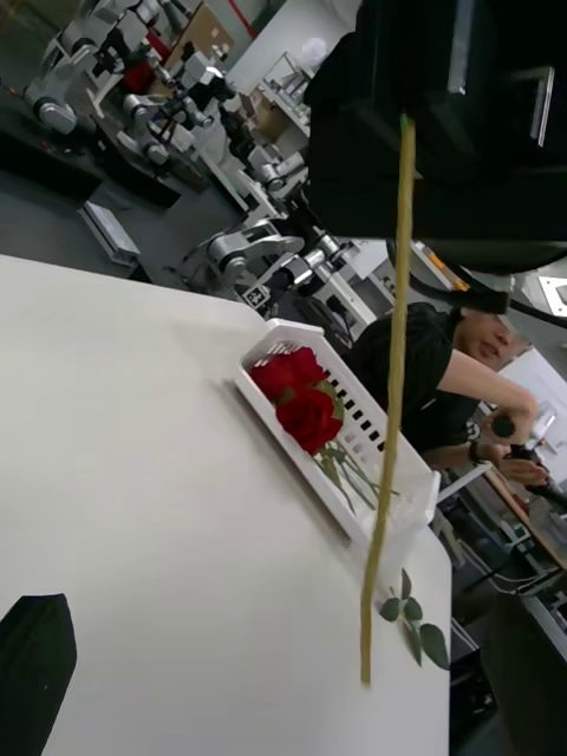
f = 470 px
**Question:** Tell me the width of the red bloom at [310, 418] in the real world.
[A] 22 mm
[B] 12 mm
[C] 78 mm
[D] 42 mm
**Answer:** C

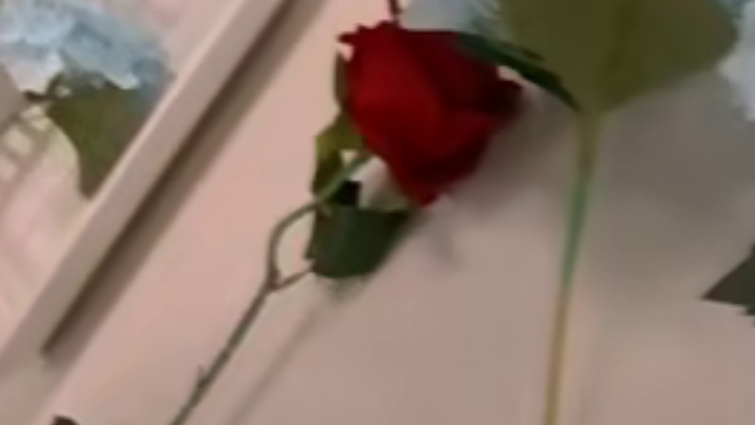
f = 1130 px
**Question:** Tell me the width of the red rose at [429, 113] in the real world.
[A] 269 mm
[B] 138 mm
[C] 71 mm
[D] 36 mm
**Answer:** C

